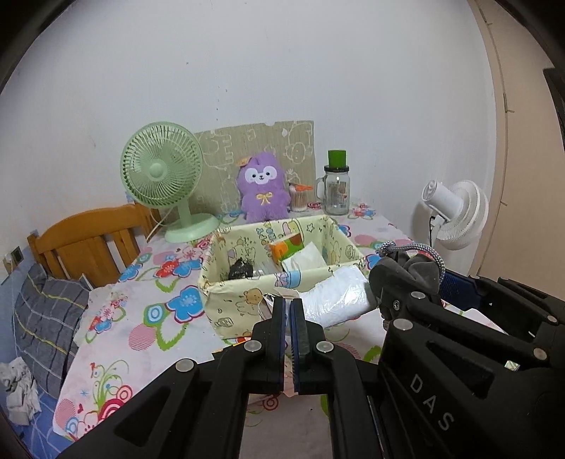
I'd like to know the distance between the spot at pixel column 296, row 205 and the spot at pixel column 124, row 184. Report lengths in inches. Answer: ~20 in
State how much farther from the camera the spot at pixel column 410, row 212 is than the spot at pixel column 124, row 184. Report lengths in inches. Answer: ~16 in
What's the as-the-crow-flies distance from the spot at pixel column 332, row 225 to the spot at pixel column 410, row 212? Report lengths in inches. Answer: ~27 in
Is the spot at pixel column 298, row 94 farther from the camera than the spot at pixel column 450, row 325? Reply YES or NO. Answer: YES
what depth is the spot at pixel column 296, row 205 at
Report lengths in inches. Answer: ~26 in
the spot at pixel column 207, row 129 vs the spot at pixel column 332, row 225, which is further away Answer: the spot at pixel column 207, row 129
